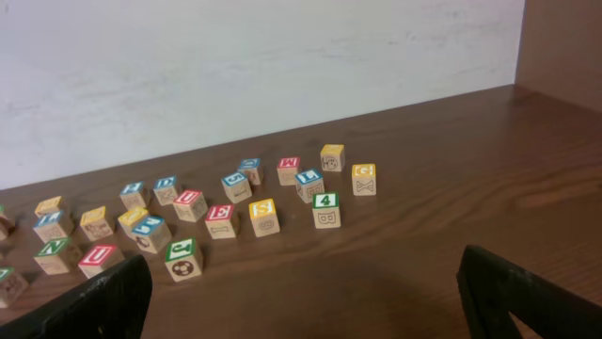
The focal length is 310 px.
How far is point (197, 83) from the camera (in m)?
0.556
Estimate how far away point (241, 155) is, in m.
0.562
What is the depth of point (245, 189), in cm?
43.1
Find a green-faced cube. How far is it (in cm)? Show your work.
Location: (326, 213)
Endpoints: (324, 193), (327, 227)
Apparent size = √((327 − 324)² + (227 − 193)²) = 34 px
True size ≈ 4.0 cm
Distance from the camera = focal length × true size ÷ apparent size = 310 × 4.0 ÷ 34 = 36.5 cm
